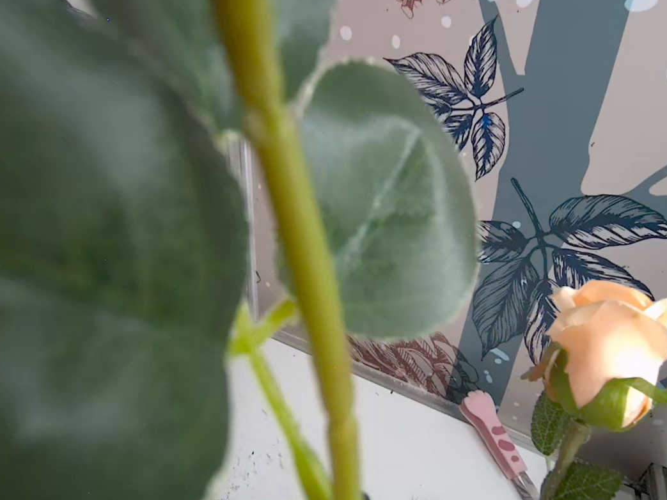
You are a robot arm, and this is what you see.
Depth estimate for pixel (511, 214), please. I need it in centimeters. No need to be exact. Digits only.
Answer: 55
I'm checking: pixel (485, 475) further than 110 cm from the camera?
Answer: no
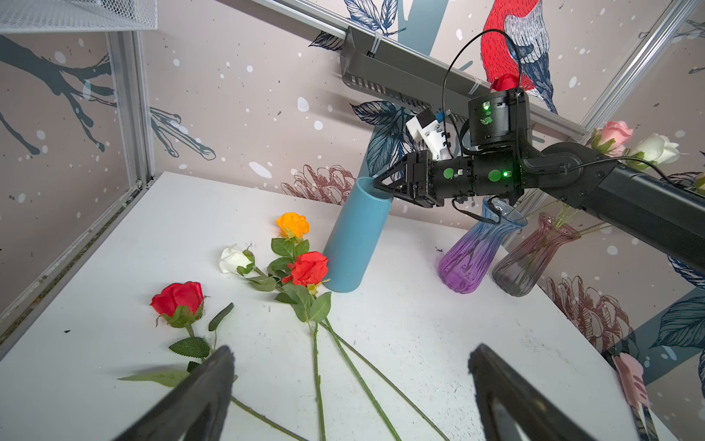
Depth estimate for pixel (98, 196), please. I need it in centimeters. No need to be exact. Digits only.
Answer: 51
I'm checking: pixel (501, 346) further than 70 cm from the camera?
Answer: no
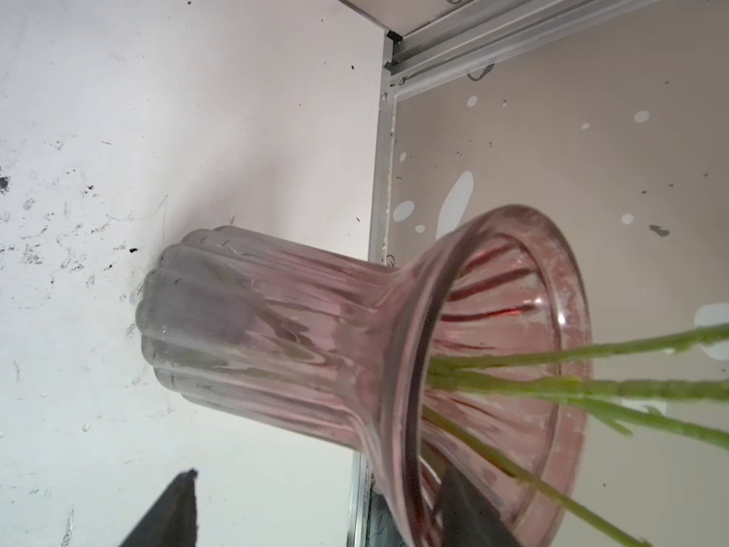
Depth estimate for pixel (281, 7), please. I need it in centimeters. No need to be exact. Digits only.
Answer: 30
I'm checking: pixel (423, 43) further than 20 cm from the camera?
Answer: yes
